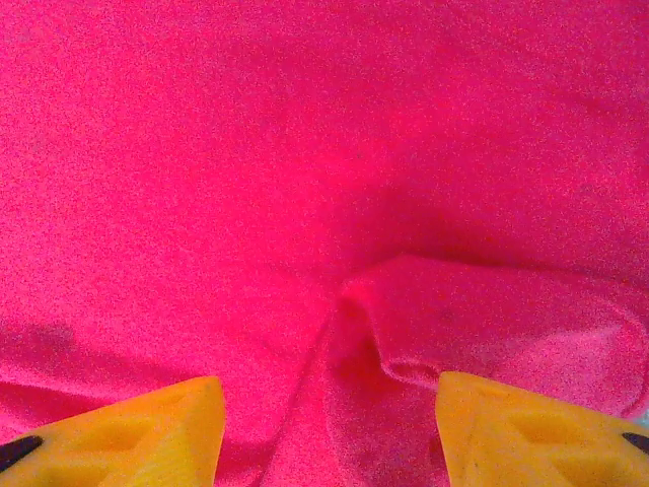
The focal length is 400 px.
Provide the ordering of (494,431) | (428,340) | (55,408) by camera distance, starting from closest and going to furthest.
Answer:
(494,431)
(428,340)
(55,408)

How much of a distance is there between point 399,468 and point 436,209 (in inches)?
3.85

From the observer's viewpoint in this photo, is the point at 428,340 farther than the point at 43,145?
No

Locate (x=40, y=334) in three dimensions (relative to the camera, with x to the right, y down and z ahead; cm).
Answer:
(-12.6, 4.0, 17.3)

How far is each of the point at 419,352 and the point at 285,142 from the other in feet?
0.27

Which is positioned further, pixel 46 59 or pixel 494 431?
pixel 46 59

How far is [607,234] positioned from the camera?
0.428 ft

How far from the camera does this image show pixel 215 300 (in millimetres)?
157

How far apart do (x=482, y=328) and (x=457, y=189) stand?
0.05 meters

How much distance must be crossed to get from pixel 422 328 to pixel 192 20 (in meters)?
0.12

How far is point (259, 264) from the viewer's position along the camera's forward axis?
15.0cm

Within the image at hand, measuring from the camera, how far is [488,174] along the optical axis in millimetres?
129

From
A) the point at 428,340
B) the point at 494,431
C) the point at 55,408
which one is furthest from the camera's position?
the point at 55,408

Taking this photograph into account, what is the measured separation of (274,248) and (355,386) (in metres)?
0.06

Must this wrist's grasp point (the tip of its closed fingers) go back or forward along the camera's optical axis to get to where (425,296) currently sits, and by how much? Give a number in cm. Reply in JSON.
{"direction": "forward", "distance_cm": 4.0}

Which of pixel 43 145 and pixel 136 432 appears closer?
pixel 136 432

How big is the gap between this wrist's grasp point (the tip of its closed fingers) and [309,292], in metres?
0.06

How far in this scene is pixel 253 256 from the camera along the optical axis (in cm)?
14.9

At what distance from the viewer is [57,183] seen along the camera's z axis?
15.0 centimetres

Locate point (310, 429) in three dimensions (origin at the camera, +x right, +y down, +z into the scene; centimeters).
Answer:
(-0.6, 8.0, 17.0)

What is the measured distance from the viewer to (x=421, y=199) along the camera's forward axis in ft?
0.44

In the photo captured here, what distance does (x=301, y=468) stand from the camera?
0.578 feet

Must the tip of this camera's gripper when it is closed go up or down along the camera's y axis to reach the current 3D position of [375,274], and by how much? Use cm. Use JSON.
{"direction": "up", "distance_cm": 2.5}

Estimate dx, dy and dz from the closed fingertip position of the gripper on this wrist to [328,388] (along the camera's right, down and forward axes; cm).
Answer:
(0.0, 1.8, 5.3)

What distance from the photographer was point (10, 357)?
0.18m

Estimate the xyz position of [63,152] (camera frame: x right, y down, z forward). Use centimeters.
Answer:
(-9.8, -3.4, 14.6)
